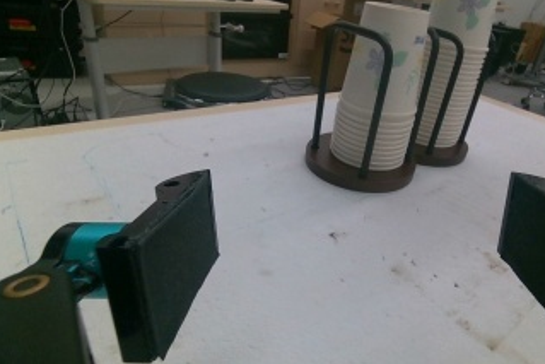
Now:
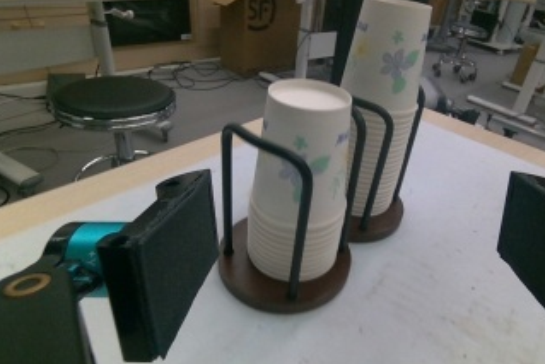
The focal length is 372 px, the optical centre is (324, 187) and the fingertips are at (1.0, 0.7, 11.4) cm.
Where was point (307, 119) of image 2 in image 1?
[393, 17]
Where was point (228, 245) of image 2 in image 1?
[314, 143]
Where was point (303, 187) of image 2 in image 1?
[382, 73]
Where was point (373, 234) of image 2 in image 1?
[437, 158]
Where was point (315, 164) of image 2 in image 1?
[395, 57]
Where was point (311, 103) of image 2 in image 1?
[398, 7]
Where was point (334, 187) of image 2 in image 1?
[408, 82]
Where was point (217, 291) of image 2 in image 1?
[301, 170]
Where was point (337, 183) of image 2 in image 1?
[411, 80]
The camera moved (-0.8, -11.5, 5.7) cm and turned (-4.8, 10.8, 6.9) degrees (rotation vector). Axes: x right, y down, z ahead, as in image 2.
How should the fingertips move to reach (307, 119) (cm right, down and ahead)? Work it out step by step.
In image 1: (393, 17)
Lens distortion: small
With the camera's turn undone = (393, 17) rotated by (4.8, -10.8, -6.9) degrees = (300, -23)
Disparity in y = -23 − 119 = -142 px
Pixels from centre = -23 − 187 = -210 px
Depth = (focal length × move down − pixels from centre × move ahead) / disparity = (372 × (-11.5) − (-210) × 5.7) / (-142) = (-4278 − (-1197)) / (-142) = -3081 / (-142) = 21.7 cm
Right of the camera = (x − centre x) × depth / focal length = (307 − 324) × 21.7 / 372 = -1.0 cm
Down from the camera = (y − centre y) × depth / focal length = (119 − 187) × 21.7 / 372 = -4.0 cm
Offset = (right, down, depth) − fingertips = (-1.0, -4.0, 21.7) − (1.0, 0.7, 11.4) = (-2.0, -4.7, 10.3) cm
Between the fingers? no
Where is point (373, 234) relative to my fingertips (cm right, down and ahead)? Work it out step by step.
In image 1: (437, 158)
Lens distortion: small
With the camera's turn undone = (437, 158) rotated by (4.8, -10.8, -6.9) degrees = (359, 119)
Disparity in y = 119 − 234 = -115 px
Pixels from centre = 119 − 187 = -68 px
Depth = (focal length × move down − pixels from centre × move ahead) / disparity = (372 × (-11.5) − (-68) × 5.7) / (-115) = (-4278 − (-387.6)) / (-115) = -3890.4 / (-115) = 33.8 cm
Right of the camera = (x − centre x) × depth / focal length = (373 − 324) × 33.8 / 372 = 4.5 cm
Down from the camera = (y − centre y) × depth / focal length = (234 − 187) × 33.8 / 372 = 4.3 cm
Offset = (right, down, depth) − fingertips = (4.5, 4.3, 33.8) − (1.0, 0.7, 11.4) = (3.5, 3.6, 22.4) cm
Between the fingers? no
